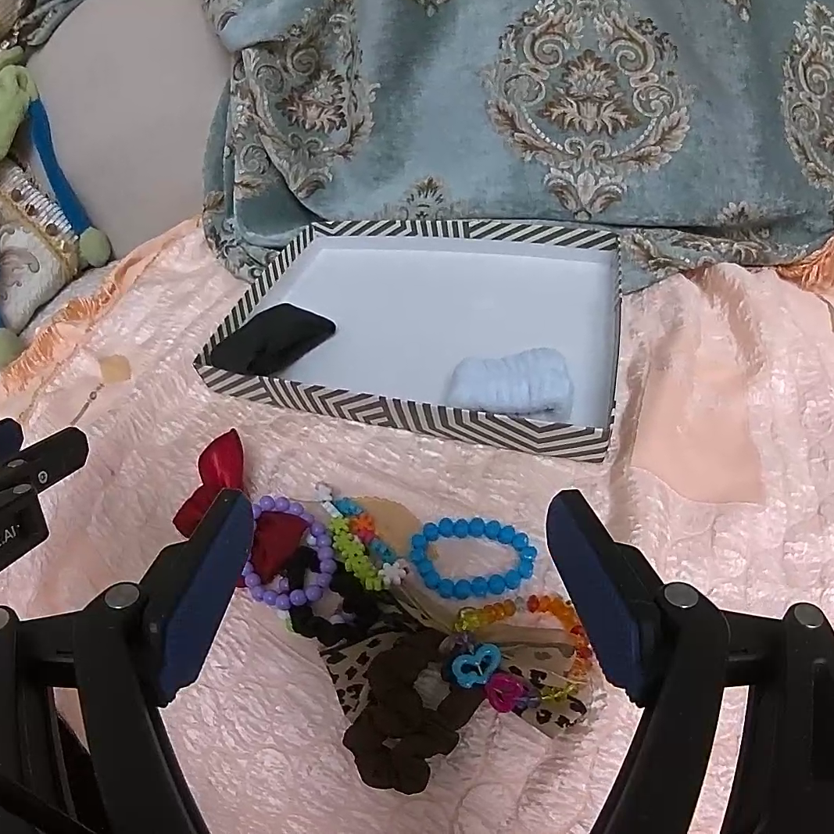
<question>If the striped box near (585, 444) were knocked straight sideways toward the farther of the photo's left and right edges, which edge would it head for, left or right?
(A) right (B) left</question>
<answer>B</answer>
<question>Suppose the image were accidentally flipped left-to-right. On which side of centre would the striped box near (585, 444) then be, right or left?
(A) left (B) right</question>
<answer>A</answer>
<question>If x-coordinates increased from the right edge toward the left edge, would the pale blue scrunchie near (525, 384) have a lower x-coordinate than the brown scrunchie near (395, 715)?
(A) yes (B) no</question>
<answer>A</answer>
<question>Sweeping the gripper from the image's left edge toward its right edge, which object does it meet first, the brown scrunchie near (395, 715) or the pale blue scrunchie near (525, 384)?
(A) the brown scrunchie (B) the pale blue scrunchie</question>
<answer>A</answer>
